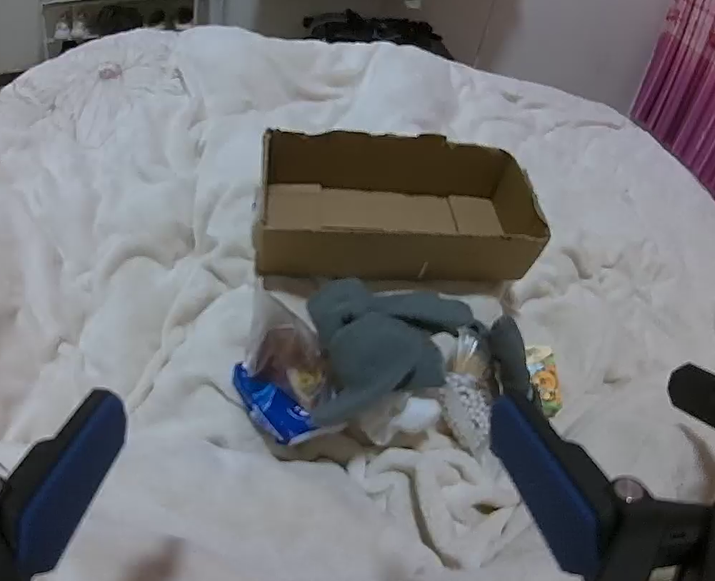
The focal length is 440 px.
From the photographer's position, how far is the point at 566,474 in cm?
7.8

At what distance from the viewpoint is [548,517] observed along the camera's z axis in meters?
0.08

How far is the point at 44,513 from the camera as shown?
0.197ft

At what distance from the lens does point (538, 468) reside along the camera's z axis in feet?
0.29

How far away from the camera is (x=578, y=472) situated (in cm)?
7.7

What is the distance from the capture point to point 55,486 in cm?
6.6
